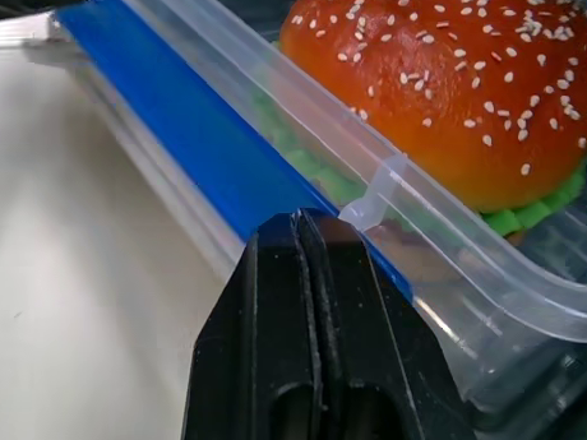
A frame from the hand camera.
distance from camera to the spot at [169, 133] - 13.7 cm
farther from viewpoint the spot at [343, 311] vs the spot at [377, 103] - the spot at [377, 103]
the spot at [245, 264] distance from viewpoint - 7.4 cm
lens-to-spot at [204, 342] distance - 6.5 cm
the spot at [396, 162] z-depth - 10.3 cm
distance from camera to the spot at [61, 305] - 17.6 cm
